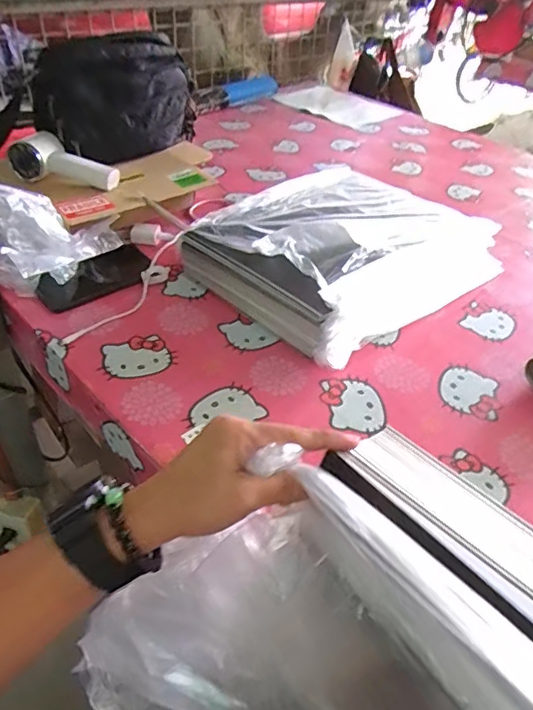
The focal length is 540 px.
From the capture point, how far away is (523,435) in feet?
1.965

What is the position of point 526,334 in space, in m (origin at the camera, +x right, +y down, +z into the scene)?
(0.356, -0.028, 0.740)

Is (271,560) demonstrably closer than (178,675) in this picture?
Yes

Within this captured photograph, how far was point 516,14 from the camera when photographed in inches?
65.81

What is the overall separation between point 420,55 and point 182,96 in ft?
4.229

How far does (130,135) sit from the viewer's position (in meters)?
0.895

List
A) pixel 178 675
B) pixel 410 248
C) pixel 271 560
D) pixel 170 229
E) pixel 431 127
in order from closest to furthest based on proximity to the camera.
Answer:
1. pixel 271 560
2. pixel 178 675
3. pixel 410 248
4. pixel 170 229
5. pixel 431 127

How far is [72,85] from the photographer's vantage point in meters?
0.800

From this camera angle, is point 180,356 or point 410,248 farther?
point 410,248

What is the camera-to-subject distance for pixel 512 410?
626 millimetres

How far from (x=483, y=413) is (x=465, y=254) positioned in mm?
295

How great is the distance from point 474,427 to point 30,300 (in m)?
0.585

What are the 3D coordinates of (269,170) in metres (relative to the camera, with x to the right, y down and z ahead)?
(0.007, -0.385, 1.127)

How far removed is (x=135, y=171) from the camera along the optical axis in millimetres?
909

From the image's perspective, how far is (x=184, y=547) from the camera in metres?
0.355

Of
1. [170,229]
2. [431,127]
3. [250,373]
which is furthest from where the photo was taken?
[431,127]

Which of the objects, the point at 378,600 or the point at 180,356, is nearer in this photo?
the point at 378,600

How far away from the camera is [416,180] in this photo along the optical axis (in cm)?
113.8

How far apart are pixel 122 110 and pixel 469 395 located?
0.690 meters

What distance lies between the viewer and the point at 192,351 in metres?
0.674

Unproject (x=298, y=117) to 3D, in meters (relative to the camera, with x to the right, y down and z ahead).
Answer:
(0.082, -0.606, 1.378)

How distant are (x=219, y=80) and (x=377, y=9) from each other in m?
0.632

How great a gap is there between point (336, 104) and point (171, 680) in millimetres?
1424
